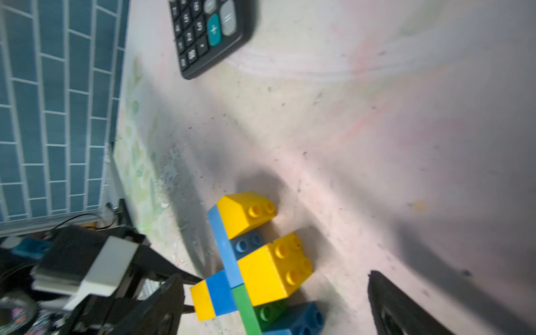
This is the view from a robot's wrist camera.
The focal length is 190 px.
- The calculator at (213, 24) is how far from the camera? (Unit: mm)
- Looks like 182 mm.
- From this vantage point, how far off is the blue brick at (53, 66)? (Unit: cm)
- I'd say 43.0 cm.
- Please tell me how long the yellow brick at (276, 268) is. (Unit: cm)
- Roughly 4.7 cm at its longest.
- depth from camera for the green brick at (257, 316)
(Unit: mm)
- Maybe 134 mm.
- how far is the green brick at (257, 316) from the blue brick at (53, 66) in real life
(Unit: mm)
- They're about 654 mm apart.
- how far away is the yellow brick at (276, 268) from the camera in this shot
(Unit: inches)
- Around 4.7 in.
